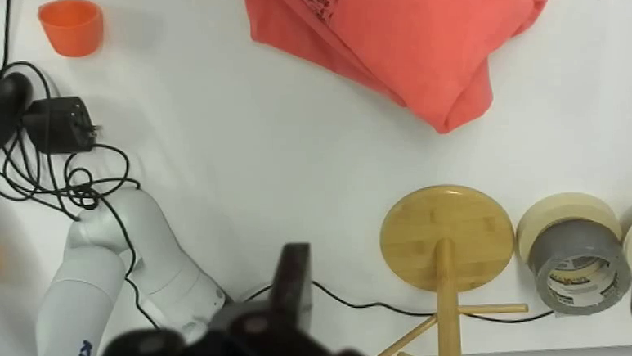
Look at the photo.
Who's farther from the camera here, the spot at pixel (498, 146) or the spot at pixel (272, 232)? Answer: Looks like the spot at pixel (272, 232).
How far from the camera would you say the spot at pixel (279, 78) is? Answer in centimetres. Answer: It's roughly 66.6 cm from the lens.
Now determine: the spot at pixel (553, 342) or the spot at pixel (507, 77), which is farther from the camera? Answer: Farther: the spot at pixel (553, 342)
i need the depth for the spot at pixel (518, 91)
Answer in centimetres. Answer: Roughly 62.7 cm from the viewpoint.
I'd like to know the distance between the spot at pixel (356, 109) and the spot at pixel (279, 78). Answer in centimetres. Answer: About 9.2 cm, straight-line.
